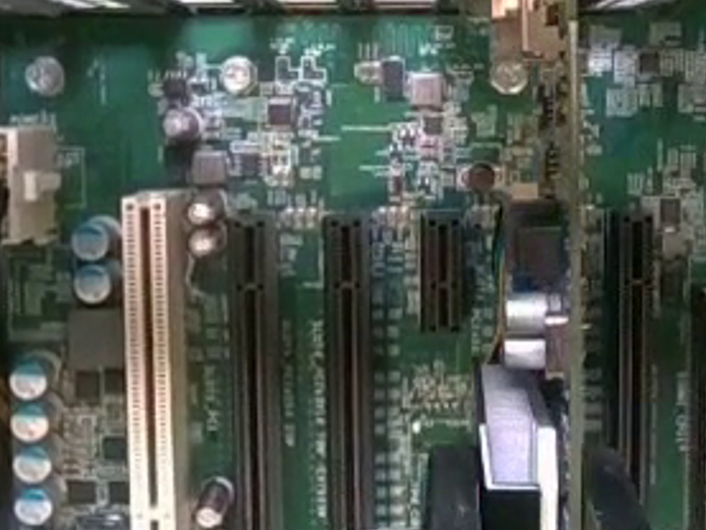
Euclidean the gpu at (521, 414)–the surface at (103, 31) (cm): 13.0
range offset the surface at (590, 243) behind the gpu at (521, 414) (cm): 7.5
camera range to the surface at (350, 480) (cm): 22.7
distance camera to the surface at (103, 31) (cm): 21.9
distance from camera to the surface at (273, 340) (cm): 22.4
